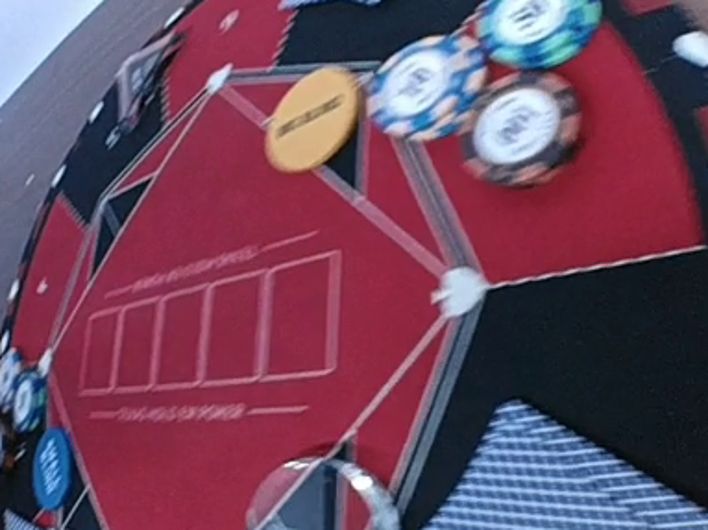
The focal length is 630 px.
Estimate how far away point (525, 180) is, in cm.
18.0
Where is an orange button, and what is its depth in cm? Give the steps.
Location: (313, 117)
Edges: (271, 163), (357, 77)
Apparent size = √((357 - 271)² + (163 - 77)²) = 122 px
Physical size ≈ 5.3 cm
Distance = focal length · physical size / apparent size = 630 · 5.3 / 122 = 27.4 cm
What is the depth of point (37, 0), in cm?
54.2
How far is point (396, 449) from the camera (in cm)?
19.4
